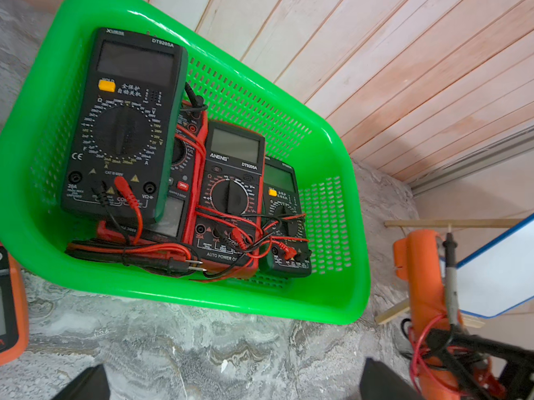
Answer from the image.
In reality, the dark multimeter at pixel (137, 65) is 8 cm wide.
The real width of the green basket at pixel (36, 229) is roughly 37 cm.
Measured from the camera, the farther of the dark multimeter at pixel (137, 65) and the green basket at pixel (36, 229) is the dark multimeter.
